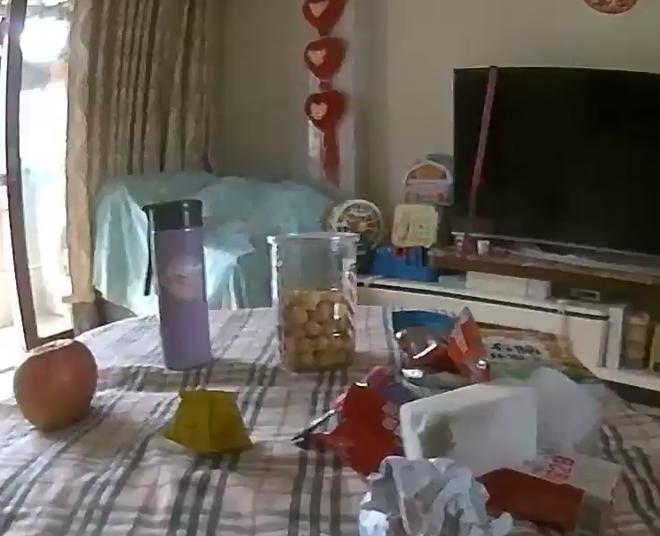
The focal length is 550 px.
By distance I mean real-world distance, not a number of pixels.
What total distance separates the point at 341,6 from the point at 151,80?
1.000m

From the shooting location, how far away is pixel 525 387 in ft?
1.040

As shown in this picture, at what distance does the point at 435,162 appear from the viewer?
238.0cm

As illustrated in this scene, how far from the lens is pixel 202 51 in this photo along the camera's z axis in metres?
2.920

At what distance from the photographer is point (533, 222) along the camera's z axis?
1982mm

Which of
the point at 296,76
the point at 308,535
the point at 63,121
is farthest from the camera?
the point at 296,76

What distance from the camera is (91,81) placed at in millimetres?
2359

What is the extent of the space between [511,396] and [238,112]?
2.922 meters

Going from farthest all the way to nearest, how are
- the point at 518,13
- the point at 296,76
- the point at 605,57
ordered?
the point at 296,76 → the point at 518,13 → the point at 605,57

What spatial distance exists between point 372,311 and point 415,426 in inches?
22.16

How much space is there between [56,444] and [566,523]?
41.9 centimetres

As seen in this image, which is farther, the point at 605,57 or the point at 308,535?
the point at 605,57

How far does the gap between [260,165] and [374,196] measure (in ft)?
2.274

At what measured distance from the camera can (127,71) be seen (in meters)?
2.524

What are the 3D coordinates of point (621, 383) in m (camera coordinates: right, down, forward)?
(0.999, 0.354, 1.675)

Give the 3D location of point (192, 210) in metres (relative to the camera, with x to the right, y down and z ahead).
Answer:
(-0.161, -0.073, 0.637)

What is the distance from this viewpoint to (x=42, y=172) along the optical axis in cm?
246.2

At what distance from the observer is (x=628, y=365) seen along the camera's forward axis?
170.9 centimetres

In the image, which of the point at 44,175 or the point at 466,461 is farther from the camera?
the point at 44,175

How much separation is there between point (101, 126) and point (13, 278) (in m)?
0.810

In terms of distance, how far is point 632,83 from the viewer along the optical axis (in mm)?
1719

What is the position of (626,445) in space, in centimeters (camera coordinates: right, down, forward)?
(24.2, 13.4, 38.5)

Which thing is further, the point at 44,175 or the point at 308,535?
the point at 44,175
